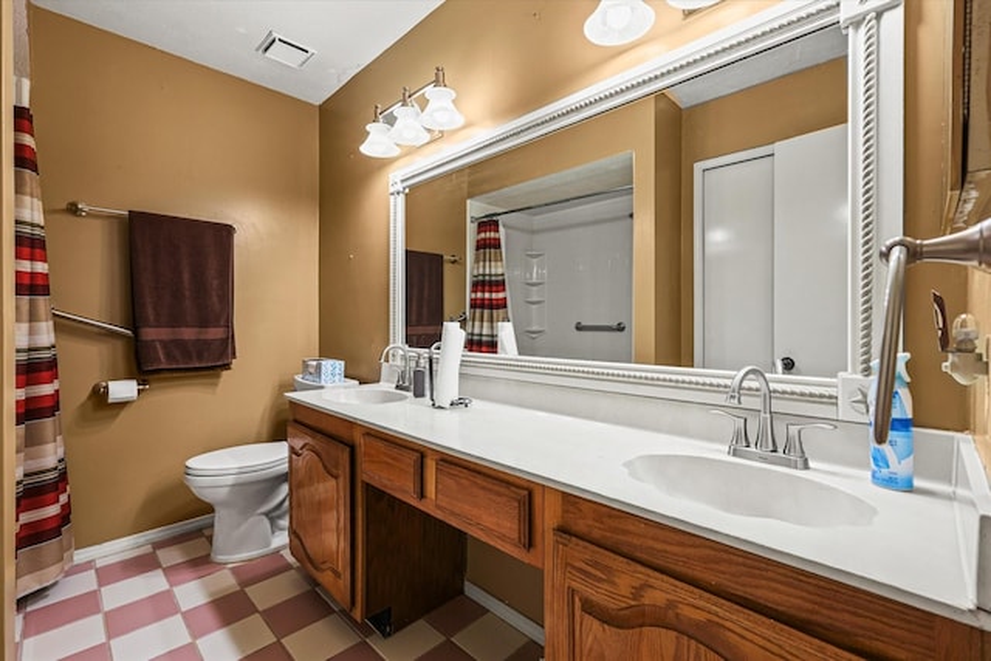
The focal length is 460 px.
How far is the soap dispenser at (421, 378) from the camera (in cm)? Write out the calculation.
Edges: (421, 353), (420, 397)
Actual span ≈ 17.7 cm
Span in the image = √((421 - 420)² + (397 - 353)²) = 44 px
Distance = focal length · actual span / span in the image = 460 · 17.7 / 44 = 185.0 cm
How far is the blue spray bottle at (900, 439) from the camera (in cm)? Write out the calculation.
Edges: (898, 353), (899, 491)
Actual span ≈ 25.1 cm
Span in the image = √((899 - 898)² + (491 - 353)²) = 138 px
Distance = focal length · actual span / span in the image = 460 · 25.1 / 138 = 83.7 cm
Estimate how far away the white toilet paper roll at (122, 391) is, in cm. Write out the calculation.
Edges: (106, 391), (138, 391)
Actual span ≈ 14.6 cm
Span in the image = 138 - 106 = 32 px
Distance = focal length · actual span / span in the image = 460 · 14.6 / 32 = 209.9 cm
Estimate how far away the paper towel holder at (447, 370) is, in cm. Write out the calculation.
Edges: (453, 321), (443, 408)
Actual span ≈ 30.8 cm
Span in the image = √((453 - 443)² + (408 - 321)²) = 88 px
Distance = focal length · actual span / span in the image = 460 · 30.8 / 88 = 161.0 cm
